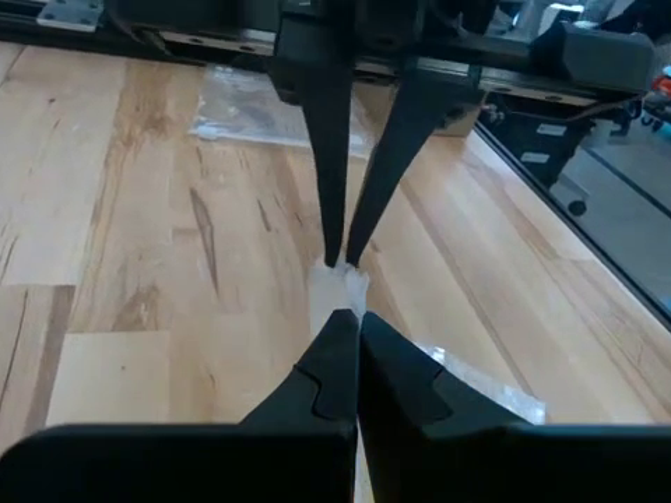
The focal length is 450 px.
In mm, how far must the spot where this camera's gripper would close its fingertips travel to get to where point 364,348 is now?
25

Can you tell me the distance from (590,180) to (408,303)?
2.366 metres

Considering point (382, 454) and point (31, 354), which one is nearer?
point (382, 454)

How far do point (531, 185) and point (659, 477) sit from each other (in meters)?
0.435

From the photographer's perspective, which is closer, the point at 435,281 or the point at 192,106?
the point at 435,281

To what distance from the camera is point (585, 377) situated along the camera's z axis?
256 mm

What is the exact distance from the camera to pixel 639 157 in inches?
106.51

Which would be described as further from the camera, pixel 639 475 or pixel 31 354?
pixel 31 354

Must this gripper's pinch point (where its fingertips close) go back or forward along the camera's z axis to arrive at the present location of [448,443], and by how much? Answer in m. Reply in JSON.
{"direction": "back", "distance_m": 0.058}

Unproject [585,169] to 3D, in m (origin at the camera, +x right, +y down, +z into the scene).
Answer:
(1.272, -0.418, 2.367)

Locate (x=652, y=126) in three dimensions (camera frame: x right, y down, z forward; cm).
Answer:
(212.4, -84.2, 312.7)

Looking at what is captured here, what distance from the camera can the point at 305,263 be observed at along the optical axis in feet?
0.902

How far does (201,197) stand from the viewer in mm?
300

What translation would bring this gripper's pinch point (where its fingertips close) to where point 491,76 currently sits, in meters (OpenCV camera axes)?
(0.051, -0.083, 0.055)

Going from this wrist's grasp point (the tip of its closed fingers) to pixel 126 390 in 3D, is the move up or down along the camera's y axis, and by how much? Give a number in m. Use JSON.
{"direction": "down", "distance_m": 0.038}

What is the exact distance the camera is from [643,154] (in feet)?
9.013

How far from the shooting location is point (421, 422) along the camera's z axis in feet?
0.195

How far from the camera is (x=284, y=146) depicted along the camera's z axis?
14.94 inches

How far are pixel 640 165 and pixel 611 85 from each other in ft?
9.681

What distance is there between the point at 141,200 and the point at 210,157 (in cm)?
7.6

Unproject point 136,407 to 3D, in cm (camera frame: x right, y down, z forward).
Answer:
(-8.2, 6.4, 18.1)

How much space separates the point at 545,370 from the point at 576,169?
7.888 ft

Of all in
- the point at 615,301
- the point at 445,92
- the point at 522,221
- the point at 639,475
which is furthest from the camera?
the point at 522,221

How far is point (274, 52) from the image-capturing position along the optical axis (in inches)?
6.09

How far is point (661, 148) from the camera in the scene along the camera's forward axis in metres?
2.922

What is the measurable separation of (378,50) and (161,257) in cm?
16.0

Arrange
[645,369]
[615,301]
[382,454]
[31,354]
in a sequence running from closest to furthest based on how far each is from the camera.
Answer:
[382,454] → [31,354] → [645,369] → [615,301]
